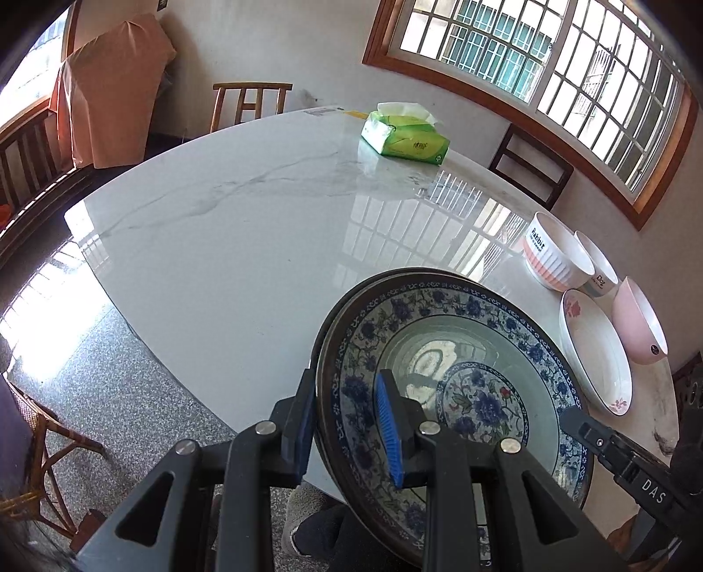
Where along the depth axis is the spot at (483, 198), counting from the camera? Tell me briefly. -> Its depth is about 39.9 cm.
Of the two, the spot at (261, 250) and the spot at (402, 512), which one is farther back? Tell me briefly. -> The spot at (261, 250) is farther.
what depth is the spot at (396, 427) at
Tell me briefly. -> That's 8.1 cm.
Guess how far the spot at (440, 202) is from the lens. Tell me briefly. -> It's roughly 33.7 cm from the lens.
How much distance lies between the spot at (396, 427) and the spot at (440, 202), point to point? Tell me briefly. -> I'd say 33.3 cm.
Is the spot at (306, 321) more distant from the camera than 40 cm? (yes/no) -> No.
